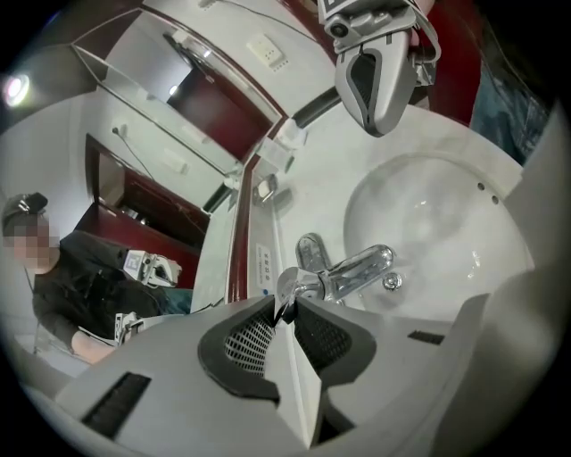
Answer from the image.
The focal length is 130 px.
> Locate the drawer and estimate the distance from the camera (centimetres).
No drawer in view, so I can't say.
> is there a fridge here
no
> The spout or point x=327, y=286, farther from camera?
Point x=327, y=286 is deeper.
> Give the depth of point x=226, y=287 relative to the camera.
The camera is 19.6 cm from point x=226, y=287.
> Range to point x=353, y=301?
Around 18.7 cm.
